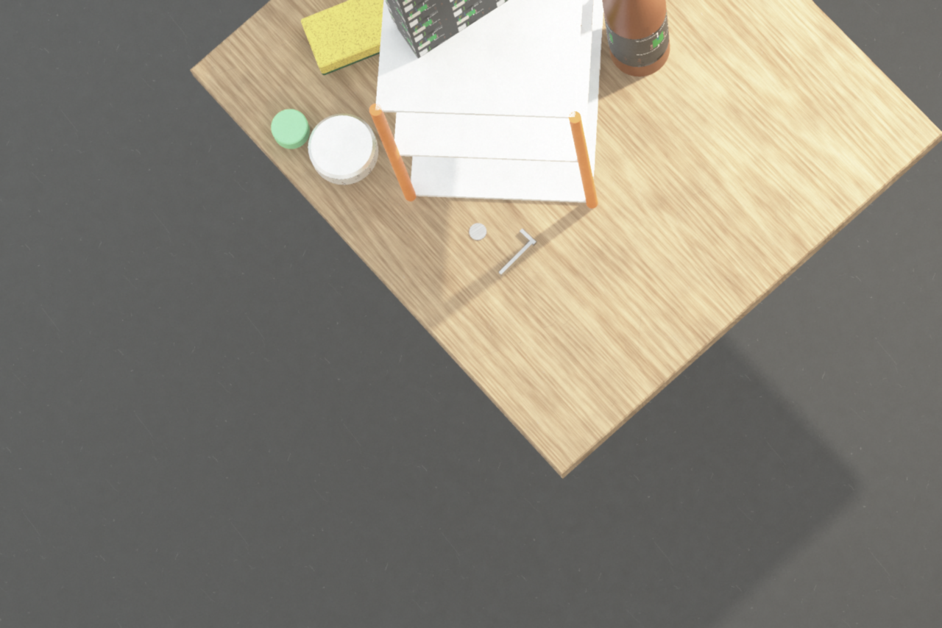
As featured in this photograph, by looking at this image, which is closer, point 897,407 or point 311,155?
point 311,155

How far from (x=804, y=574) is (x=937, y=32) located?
835mm

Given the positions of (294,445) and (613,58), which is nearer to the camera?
(613,58)

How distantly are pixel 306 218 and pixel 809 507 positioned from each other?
858 millimetres

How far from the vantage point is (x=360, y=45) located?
4.047 metres

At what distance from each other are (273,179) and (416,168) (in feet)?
2.714

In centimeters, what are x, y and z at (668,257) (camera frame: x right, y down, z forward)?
(24.3, -7.0, 398.4)

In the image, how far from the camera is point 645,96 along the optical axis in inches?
158.83

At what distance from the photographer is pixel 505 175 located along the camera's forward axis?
4.019 meters

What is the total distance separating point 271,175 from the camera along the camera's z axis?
4.829m

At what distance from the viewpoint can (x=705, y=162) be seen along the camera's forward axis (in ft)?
13.149

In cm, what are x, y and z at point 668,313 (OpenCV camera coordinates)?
(24.2, 0.0, 396.8)

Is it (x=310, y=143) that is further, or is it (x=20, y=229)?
(x=20, y=229)

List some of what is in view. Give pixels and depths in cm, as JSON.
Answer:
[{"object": "cylinder", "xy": [290, 129], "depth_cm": 404.1}, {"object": "coin", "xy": [477, 232], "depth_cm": 401.1}]

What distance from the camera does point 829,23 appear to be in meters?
4.035

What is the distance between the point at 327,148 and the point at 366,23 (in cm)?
16.9

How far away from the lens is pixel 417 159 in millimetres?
4034

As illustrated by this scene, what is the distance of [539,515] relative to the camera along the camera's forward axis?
467.4cm
